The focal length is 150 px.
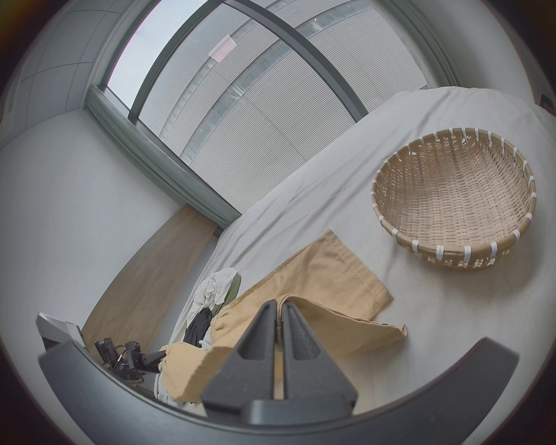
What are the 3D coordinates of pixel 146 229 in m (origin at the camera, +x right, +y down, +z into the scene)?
(-1.051, 0.050, 0.967)

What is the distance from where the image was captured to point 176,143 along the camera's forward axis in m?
1.173

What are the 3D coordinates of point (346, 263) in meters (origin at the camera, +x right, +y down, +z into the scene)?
(0.137, 0.081, 0.277)

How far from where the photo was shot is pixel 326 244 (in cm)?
35.3

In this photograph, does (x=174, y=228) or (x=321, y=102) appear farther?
(x=174, y=228)

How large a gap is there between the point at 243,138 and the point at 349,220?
1.135 metres

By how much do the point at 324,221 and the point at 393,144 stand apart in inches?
14.49

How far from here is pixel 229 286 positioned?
0.548 metres

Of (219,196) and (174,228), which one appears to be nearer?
(174,228)

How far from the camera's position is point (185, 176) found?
1.184 metres

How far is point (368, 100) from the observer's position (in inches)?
31.08

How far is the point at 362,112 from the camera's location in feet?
2.747

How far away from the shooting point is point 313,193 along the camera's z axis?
1.956 feet

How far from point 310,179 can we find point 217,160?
3.090ft

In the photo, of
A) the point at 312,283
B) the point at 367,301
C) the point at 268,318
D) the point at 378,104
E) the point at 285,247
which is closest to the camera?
the point at 268,318

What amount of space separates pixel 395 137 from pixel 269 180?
3.327 ft

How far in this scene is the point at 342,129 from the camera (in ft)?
3.316

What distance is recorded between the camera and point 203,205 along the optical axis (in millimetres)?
1340

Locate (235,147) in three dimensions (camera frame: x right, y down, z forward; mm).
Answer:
(-355, -636, 1174)

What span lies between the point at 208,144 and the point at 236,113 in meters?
0.372

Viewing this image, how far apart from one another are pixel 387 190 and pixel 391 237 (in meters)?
0.097

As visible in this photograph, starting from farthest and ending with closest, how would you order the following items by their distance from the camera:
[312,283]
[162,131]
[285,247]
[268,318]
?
[162,131] → [285,247] → [312,283] → [268,318]

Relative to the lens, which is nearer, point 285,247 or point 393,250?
point 393,250
